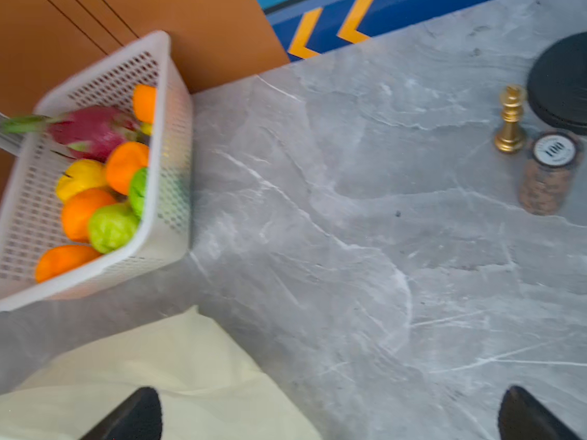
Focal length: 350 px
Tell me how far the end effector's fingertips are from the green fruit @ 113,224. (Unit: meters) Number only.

0.444

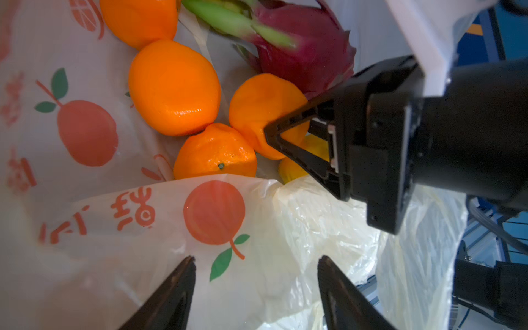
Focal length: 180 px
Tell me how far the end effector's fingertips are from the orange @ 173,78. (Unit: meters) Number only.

0.136

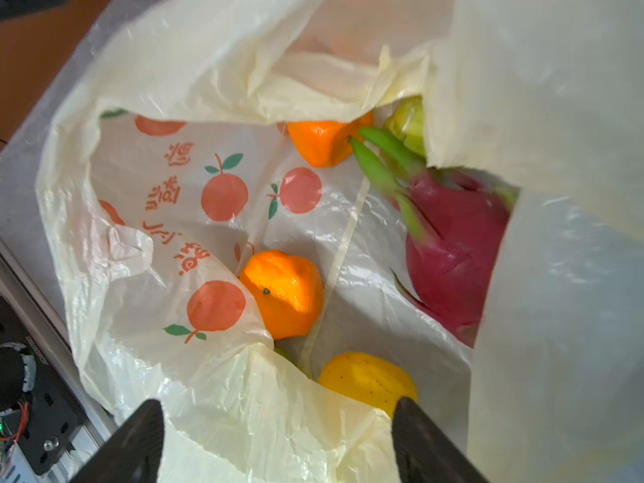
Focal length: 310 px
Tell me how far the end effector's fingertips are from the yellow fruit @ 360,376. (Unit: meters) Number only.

0.130

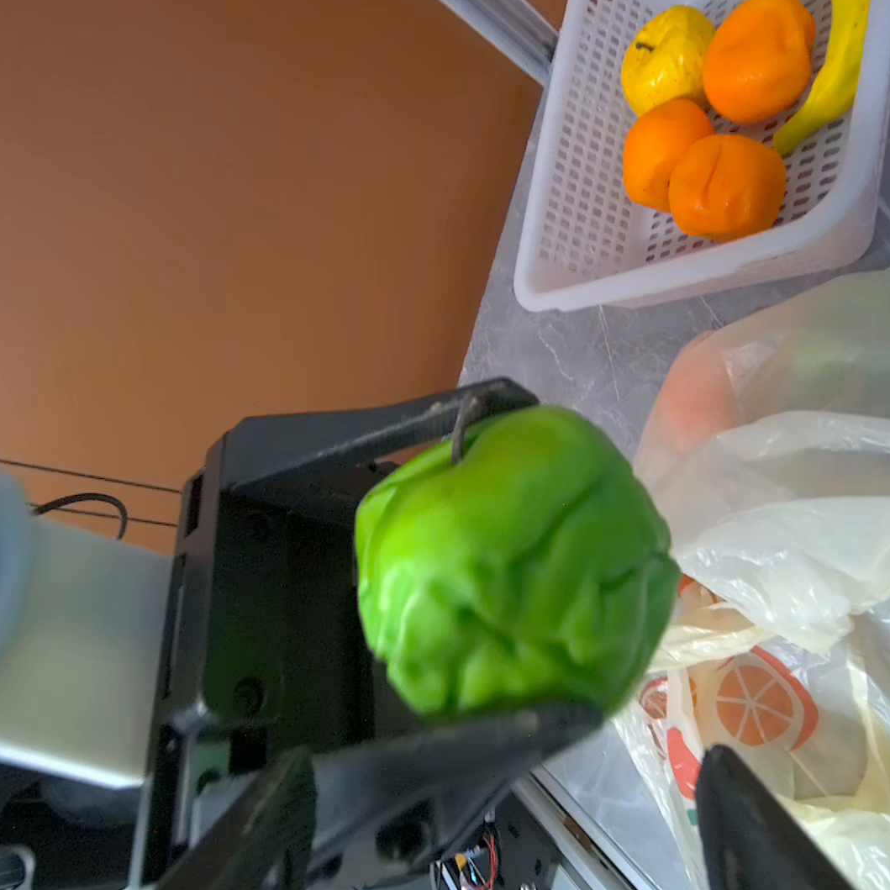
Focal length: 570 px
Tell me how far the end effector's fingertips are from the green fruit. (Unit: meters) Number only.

0.031

